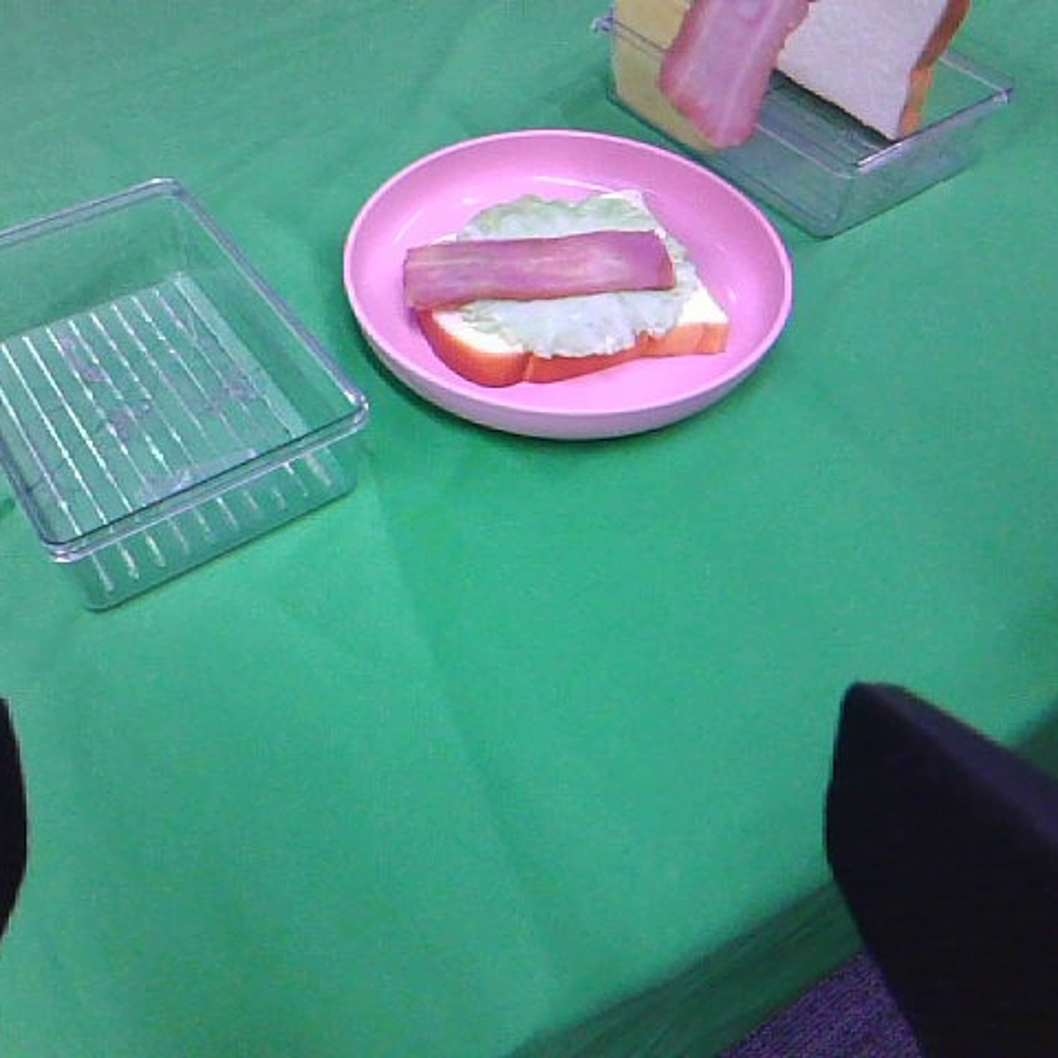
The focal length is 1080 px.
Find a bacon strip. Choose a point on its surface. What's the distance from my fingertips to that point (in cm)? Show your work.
Where the fingertips would meet: pixel (422, 767), depth ≈ 12.1 cm
Bacon strip: pixel (455, 274), depth ≈ 50.7 cm
Ahead = object depth - fingertip depth = 50.7 - 12.1 = 38.6 cm
Right of the fingertips ≈ 1.5 cm
Down from the fingertips ≈ -12.8 cm
Total distance = √(ahead² + right² + down²) = √(38.6² + 1.5² + (-12.8)²) = 40.7 cm
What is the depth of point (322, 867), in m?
0.360
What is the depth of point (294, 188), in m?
0.607
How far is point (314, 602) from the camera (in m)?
0.428
